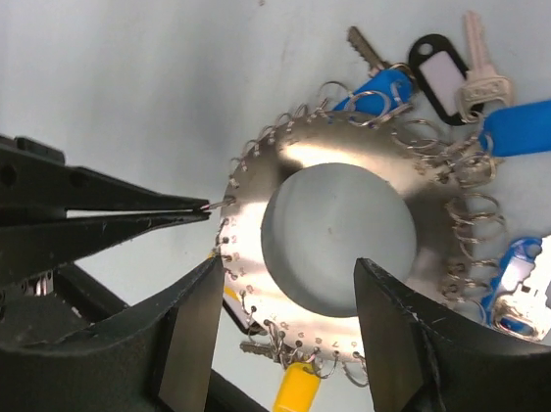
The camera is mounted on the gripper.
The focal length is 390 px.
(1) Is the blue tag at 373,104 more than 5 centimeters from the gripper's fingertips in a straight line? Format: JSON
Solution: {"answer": true}
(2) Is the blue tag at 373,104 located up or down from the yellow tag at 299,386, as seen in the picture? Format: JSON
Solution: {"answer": "up"}
